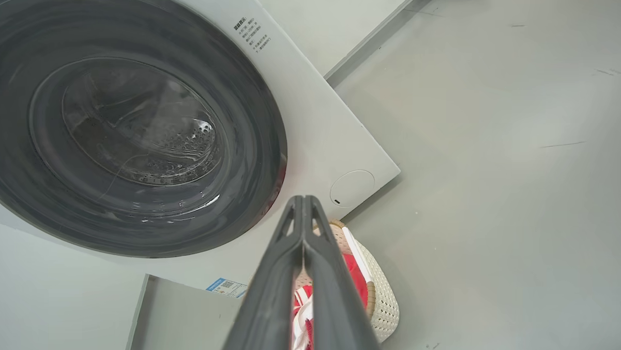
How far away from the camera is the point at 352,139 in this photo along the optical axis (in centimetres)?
51.7

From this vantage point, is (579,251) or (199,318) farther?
(199,318)

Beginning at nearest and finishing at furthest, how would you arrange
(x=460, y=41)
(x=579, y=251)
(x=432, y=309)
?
(x=579, y=251) < (x=432, y=309) < (x=460, y=41)

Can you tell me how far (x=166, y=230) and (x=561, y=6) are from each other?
40.14 inches

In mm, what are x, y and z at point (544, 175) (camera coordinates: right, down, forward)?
(397, 0, 411)

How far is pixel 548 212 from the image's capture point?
37.7 centimetres

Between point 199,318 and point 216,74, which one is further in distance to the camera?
point 199,318

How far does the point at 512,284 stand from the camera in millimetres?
357

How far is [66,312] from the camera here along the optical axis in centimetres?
86.5

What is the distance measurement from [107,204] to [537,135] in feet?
2.71

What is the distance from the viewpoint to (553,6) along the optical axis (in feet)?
1.93

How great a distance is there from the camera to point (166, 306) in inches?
45.29

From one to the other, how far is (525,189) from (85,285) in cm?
145.8

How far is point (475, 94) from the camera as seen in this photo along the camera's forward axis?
1.999ft

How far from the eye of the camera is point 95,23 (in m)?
0.32

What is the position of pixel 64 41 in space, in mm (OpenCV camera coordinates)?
(-314, -171, 324)

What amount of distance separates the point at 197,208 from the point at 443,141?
57.4cm

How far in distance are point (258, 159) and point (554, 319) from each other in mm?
504

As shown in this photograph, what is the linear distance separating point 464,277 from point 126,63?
2.059 ft

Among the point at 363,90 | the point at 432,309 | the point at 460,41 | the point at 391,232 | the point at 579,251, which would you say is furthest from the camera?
the point at 363,90

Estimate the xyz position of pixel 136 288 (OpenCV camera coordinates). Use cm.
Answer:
(-79.1, 51.5, 110.0)

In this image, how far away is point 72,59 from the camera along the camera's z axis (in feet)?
1.13

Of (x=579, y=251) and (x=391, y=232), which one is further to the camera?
(x=391, y=232)
